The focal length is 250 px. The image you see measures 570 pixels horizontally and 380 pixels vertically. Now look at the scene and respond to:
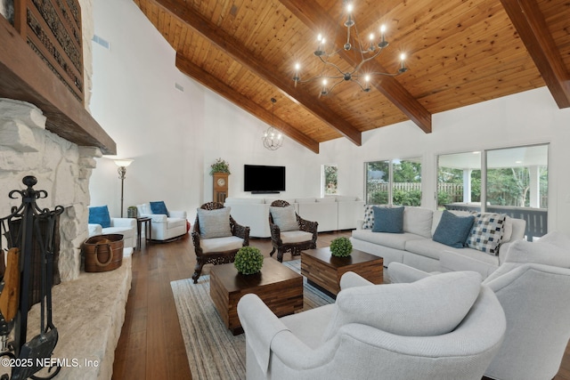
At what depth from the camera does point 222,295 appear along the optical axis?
7.11 ft

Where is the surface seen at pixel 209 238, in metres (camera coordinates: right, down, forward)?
(-1.04, 0.68, 3.48)

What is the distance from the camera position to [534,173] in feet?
13.4

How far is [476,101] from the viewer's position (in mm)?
4613

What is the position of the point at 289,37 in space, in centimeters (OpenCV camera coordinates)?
(7, -275, 457)

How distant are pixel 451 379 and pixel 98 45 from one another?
6651 millimetres

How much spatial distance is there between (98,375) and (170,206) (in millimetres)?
5627

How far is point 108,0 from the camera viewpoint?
493 cm

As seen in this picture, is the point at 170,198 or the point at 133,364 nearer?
the point at 133,364

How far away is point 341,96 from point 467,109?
247 cm

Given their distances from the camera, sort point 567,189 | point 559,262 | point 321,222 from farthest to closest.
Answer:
1. point 321,222
2. point 567,189
3. point 559,262

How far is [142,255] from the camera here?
4.27 meters

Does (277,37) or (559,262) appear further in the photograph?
(277,37)

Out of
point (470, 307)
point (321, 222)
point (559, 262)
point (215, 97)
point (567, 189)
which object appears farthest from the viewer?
point (215, 97)

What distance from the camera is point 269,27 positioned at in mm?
4465

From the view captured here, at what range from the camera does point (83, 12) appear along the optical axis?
2137 mm

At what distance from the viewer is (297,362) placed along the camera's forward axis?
90cm

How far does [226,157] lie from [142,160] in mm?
2573

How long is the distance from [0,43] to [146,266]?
359 cm

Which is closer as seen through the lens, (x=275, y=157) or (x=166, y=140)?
(x=166, y=140)

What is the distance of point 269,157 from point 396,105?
15.4ft

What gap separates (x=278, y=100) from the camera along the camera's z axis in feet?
23.1

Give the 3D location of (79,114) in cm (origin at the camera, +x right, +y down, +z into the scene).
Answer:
(-120, -44, 147)
